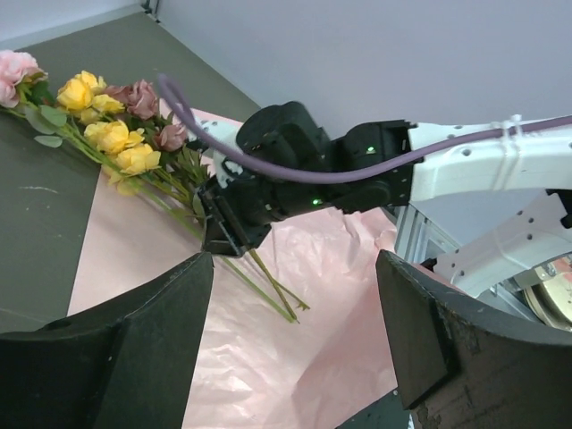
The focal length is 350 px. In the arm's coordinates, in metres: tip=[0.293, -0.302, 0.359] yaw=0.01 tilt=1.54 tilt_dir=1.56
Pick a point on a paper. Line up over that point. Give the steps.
Paper: at (269, 373)
Spot straight below the gripper: (154, 395)
Gap right in the image ≈ 0.140 m
Gap up in the image ≈ 0.042 m
Image right, in the arm's axes = (cos(yaw), sin(yaw)) = (cos(0.01), sin(0.01)) = (1.000, 0.010)
Image up, in the arm's axes = (-sin(yaw), cos(yaw)) = (-0.010, 1.000)
Move = gap right × image right + gap up × image up = 0.140 × (1.000, 0.010) + 0.042 × (-0.010, 1.000) = (0.140, 0.043) m
New position = tip + move = (0.293, -0.302) + (0.140, 0.043) = (0.433, -0.259) m
Distance to move = √(0.140² + 0.043²) = 0.146 m
Already lined up (within 0.02 m)? 0.146 ≥ 0.02, so no
